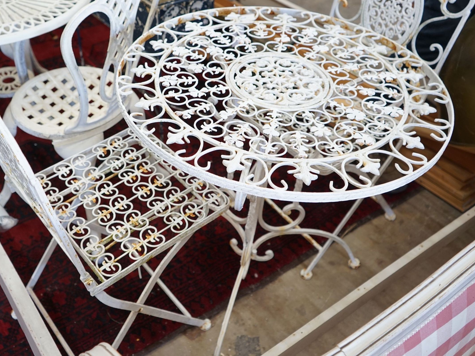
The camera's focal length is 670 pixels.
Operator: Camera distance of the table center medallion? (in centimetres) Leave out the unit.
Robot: 135
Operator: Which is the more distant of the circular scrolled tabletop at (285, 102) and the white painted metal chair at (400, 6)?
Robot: white painted metal chair
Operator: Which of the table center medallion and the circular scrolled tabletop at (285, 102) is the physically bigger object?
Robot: circular scrolled tabletop
